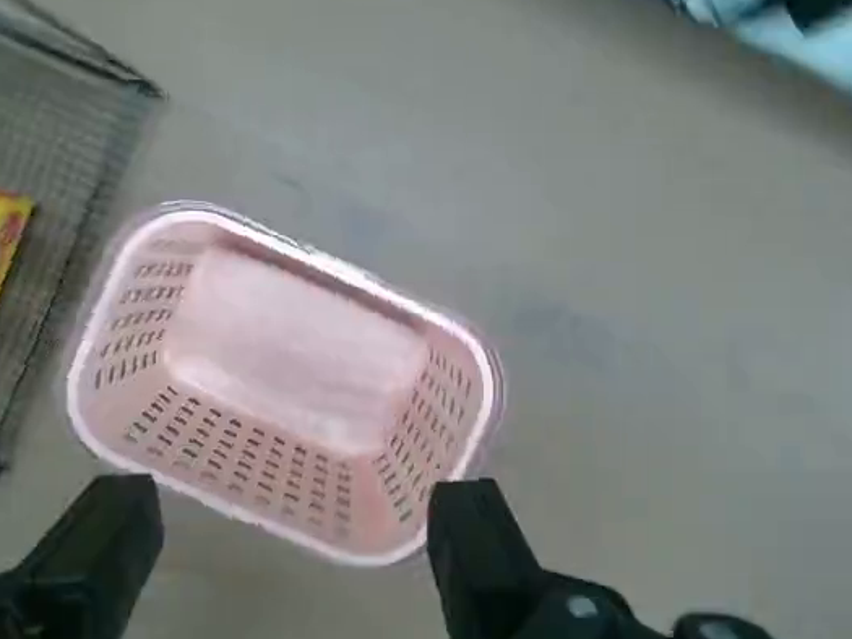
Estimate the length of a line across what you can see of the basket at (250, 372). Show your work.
Real span ≈ 20.0 cm
Edge pixels: (224, 513), (335, 259)
Span in the image = √((335 - 224)² + (513 - 259)²) = 277 px
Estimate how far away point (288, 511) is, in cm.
47.8
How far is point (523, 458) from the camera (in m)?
0.622
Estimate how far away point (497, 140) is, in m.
0.597
